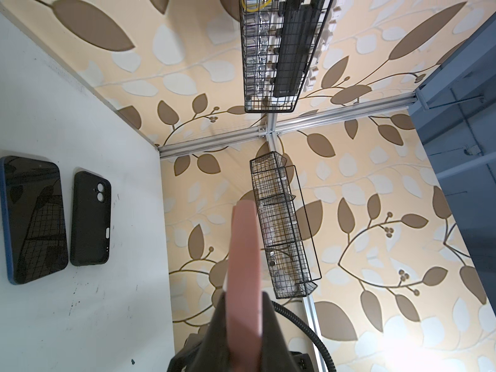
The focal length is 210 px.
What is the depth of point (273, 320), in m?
0.07
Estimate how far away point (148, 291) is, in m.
0.51
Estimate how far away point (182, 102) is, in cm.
57.4
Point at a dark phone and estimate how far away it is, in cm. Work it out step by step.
Location: (37, 256)
Endpoints: (27, 158), (39, 277)
Span in pixels = √((39 - 27)² + (277 - 158)²) = 120 px
Physical span ≈ 14.8 cm
Distance = focal length · physical span / span in pixels = 210 · 14.8 / 120 = 25.9 cm
